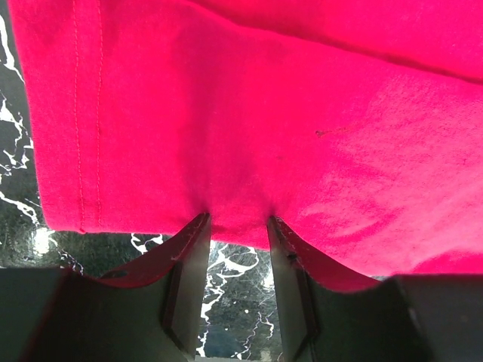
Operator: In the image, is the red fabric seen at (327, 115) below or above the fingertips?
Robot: above
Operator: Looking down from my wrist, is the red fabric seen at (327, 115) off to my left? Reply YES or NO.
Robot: NO
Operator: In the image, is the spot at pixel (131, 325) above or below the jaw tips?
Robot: below
